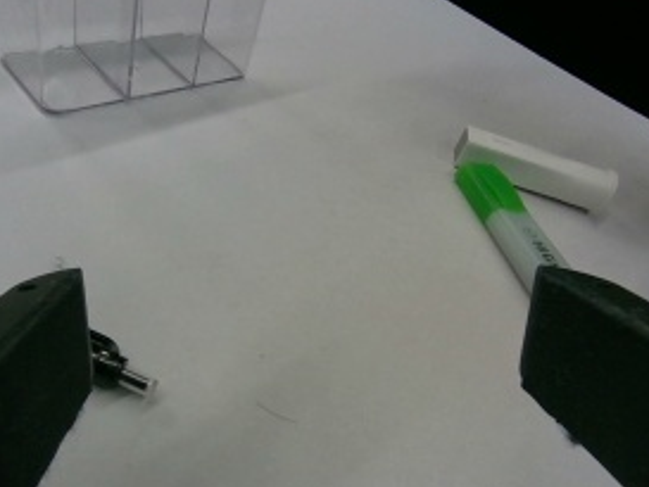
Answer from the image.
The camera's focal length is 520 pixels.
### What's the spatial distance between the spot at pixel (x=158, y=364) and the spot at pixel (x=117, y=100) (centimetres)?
~15.3 cm

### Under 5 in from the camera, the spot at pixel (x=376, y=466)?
no

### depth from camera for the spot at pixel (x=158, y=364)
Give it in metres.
Around 0.166 m.

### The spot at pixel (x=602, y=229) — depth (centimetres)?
32.7 cm.

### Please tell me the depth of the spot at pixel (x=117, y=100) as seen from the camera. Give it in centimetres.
The camera is 25.5 cm from the spot at pixel (x=117, y=100).

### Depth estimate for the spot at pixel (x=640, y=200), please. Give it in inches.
Its depth is about 14.6 in.

